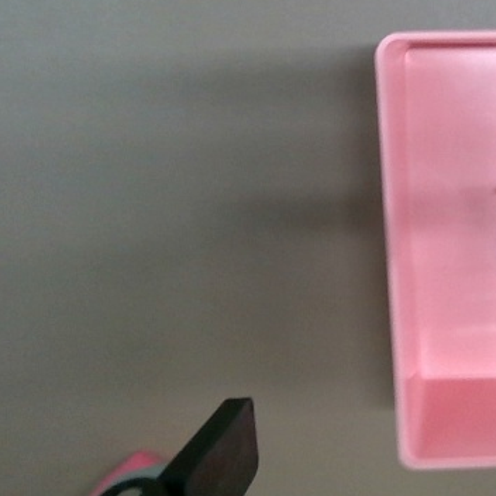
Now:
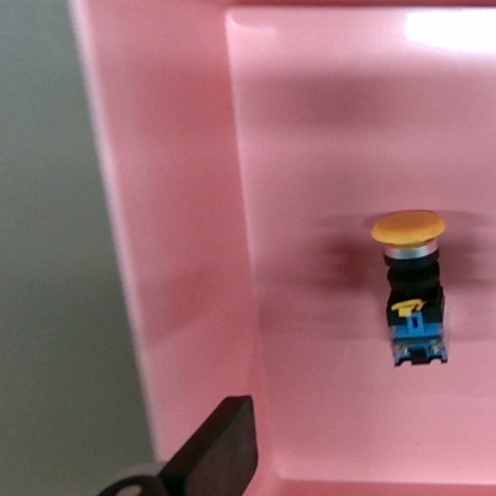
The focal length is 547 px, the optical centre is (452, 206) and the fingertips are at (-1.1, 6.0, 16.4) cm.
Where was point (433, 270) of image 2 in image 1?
out of view
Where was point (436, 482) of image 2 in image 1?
out of view
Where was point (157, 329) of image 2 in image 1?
[398, 246]
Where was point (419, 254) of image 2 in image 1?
out of view
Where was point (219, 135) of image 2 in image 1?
[405, 128]
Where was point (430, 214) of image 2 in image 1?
out of view
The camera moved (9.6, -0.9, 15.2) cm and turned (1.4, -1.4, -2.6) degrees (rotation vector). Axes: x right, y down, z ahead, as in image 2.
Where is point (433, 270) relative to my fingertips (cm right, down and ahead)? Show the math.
In image 1: out of view, so can't triangulate
Estimated depth ≈ 29.0 cm
Right of the camera = (x - centre x) · depth / focal length = (433 - 452) · 29.0 / 547 = -1.0 cm
Down from the camera = (y - centre y) · depth / focal length = (270 - 206) · 29.0 / 547 = 3.4 cm
From the fingertips = (right, down, depth) - fingertips = (-1.0, 3.4, 29.0) - (-1.1, 6.0, 16.4) = (0.1, -2.6, 12.6) cm
Between the fingers? no
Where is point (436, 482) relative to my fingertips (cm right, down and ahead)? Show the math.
In image 1: out of view, so can't triangulate
Estimated depth ≈ 36.3 cm
Right of the camera ≈ -1.1 cm
Down from the camera ≈ 18.5 cm
From the fingertips = (right, down, depth) - fingertips = (-1.1, 18.5, 36.3) - (-1.1, 6.0, 16.4) = (0.0, 12.5, 19.9) cm
Between the fingers? no
